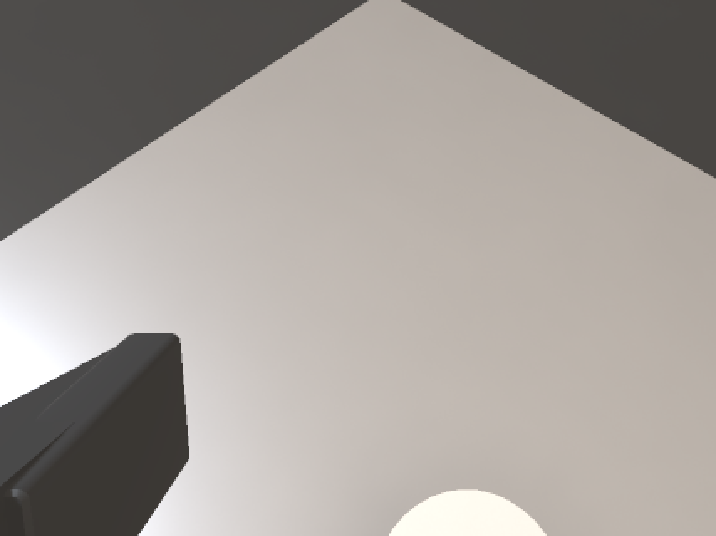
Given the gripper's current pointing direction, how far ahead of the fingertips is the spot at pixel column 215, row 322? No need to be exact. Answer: 15 cm
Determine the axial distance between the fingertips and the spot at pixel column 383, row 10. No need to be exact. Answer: 31 cm
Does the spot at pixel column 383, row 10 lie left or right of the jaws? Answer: Left
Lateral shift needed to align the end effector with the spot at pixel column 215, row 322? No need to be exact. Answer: Left by 10 cm
